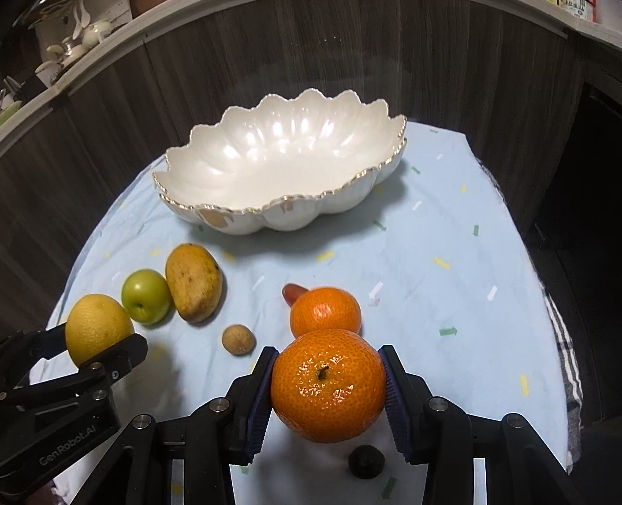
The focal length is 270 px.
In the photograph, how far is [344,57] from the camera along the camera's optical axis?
1.441 ft

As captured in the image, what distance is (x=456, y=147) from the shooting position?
12.38 inches

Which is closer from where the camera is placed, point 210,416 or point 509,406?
point 210,416

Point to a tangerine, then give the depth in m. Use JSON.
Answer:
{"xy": [329, 385], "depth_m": 0.081}

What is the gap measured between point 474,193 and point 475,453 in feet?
0.882

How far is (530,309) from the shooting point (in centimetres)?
15.7

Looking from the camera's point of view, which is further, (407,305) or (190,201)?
(190,201)

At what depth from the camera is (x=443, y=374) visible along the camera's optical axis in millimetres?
147

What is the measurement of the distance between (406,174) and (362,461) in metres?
0.284

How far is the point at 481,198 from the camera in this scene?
245 millimetres

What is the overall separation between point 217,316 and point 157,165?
369 mm

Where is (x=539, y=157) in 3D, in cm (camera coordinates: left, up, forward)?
(-57.8, 27.0, 48.8)

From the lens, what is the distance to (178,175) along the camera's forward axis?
0.952 ft

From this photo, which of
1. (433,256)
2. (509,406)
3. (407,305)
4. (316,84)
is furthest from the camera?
(316,84)

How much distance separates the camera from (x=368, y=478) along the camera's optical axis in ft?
0.360

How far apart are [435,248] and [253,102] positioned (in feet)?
1.706

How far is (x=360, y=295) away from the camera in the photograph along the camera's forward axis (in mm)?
199

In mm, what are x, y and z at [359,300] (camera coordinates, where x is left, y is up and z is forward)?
(-36, -35, 196)
